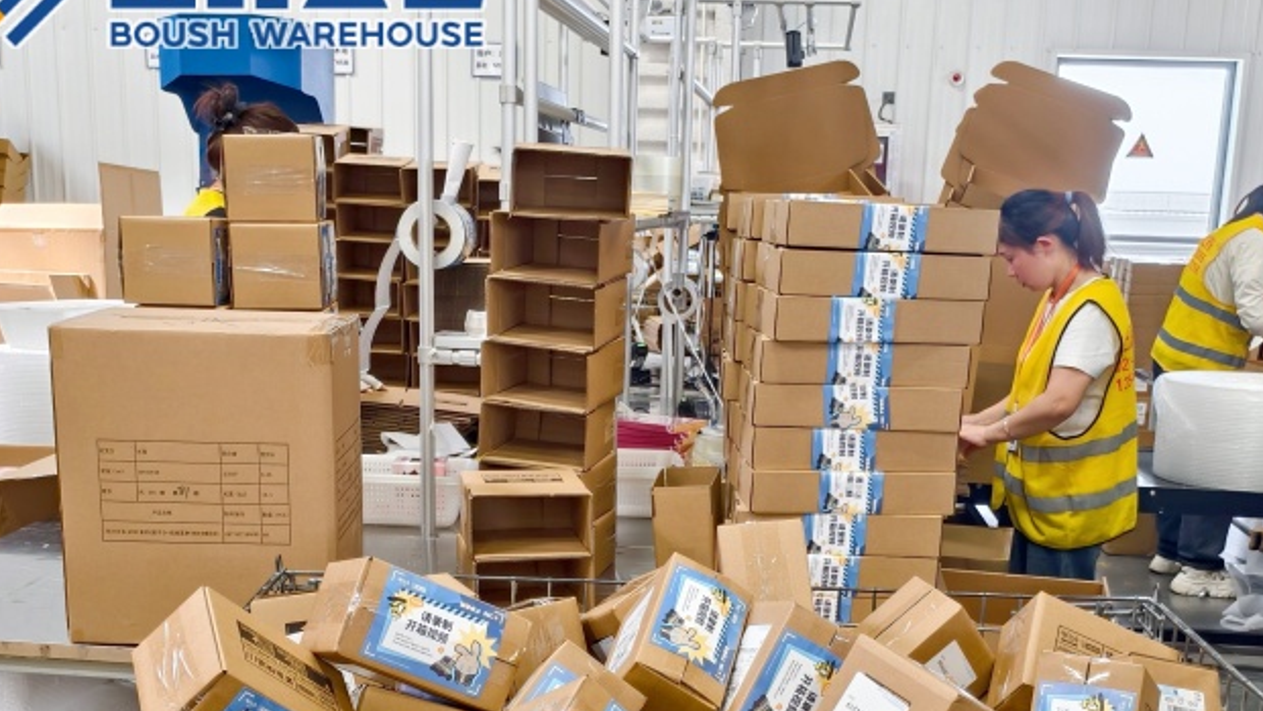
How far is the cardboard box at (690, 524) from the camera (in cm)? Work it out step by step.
Opposite edges: (711, 466), (711, 569)
Real span ≈ 17.1 cm
Apparent span = 569 - 466 = 103 px
Focal length ≈ 1080 px
Depth = focal length * real span / apparent span = 1080 * 17.1 / 103 = 179.3 cm
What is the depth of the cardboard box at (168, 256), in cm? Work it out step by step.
Opposite edges: (120, 261), (229, 261)
Real span ≈ 20.2 cm
Apparent span = 229 - 120 = 109 px
Depth = focal length * real span / apparent span = 1080 * 20.2 / 109 = 200.1 cm
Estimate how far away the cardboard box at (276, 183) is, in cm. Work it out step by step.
Opposite edges: (223, 178), (327, 178)
Real span ≈ 19.3 cm
Apparent span = 327 - 223 = 104 px
Depth = focal length * real span / apparent span = 1080 * 19.3 / 104 = 200.4 cm
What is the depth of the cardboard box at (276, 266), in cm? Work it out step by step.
Opposite edges: (229, 265), (336, 265)
Real span ≈ 19.5 cm
Apparent span = 336 - 229 = 107 px
Depth = focal length * real span / apparent span = 1080 * 19.5 / 107 = 196.8 cm
